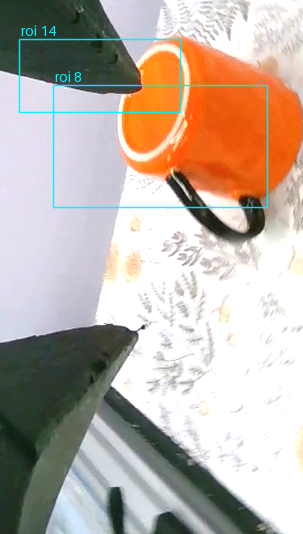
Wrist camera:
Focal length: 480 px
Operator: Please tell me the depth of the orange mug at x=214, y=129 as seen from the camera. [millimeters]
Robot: 250 mm
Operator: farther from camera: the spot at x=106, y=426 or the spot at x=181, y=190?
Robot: the spot at x=106, y=426
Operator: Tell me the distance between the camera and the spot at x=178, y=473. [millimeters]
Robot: 360 mm
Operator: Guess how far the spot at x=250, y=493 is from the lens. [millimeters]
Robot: 305 mm
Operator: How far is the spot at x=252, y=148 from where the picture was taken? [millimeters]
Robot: 269 mm
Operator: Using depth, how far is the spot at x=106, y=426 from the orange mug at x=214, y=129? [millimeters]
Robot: 281 mm
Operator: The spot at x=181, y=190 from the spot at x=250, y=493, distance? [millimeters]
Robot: 189 mm
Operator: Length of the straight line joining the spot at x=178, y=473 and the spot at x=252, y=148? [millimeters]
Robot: 237 mm
